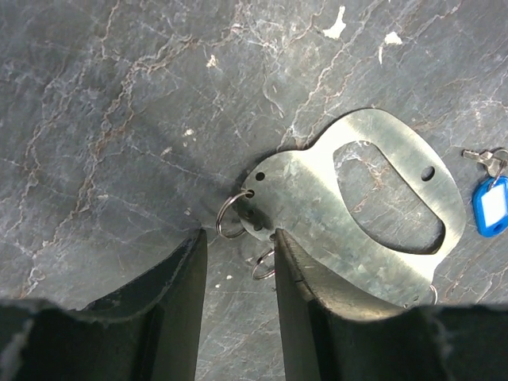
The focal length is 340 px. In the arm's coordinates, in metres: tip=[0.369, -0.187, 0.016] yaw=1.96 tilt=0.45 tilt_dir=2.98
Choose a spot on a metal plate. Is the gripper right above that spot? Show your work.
Metal plate: at (295, 204)
Going straight down, the gripper lands at: (236, 227)
Offset right in the picture ≈ 0.028 m
Offset up in the picture ≈ 0.009 m
Picture right, in the arm's axes = (cos(yaw), sin(yaw)) = (cos(1.96), sin(1.96)) = (-0.379, 0.925)
Picture up, in the arm's axes = (-sin(yaw), cos(yaw)) = (-0.925, -0.379)
Move = offset right × picture right + offset up × picture up = 0.028 × (-0.379, 0.925) + 0.009 × (-0.925, -0.379) = (-0.019, 0.022) m
Target = tip + move = (0.369, -0.187) + (-0.019, 0.022) = (0.350, -0.165) m
Length of the move = √((-0.019)² + 0.022²) = 0.029 m
Lined up (within 0.02 m)? 0.029 ≥ 0.02, so no
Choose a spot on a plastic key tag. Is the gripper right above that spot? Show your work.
Plastic key tag: at (491, 200)
Going straight down, the gripper lands at: (236, 227)
Offset right in the picture ≈ 0.145 m
Offset up in the picture ≈ -0.008 m (measured in the arm's xy plane; from this camera angle, the point appears above the landing spot)
Picture right, in the arm's axes = (cos(yaw), sin(yaw)) = (cos(1.96), sin(1.96)) = (-0.379, 0.925)
Picture up, in the arm's axes = (-sin(yaw), cos(yaw)) = (-0.925, -0.379)
Move = offset right × picture right + offset up × picture up = 0.145 × (-0.379, 0.925) + (-0.008) × (-0.925, -0.379) = (-0.048, 0.137) m
Target = tip + move = (0.369, -0.187) + (-0.048, 0.137) = (0.321, -0.050) m
Length of the move = √((-0.048)² + 0.137²) = 0.145 m
Lined up (within 0.02 m)? 0.145 ≥ 0.02, so no
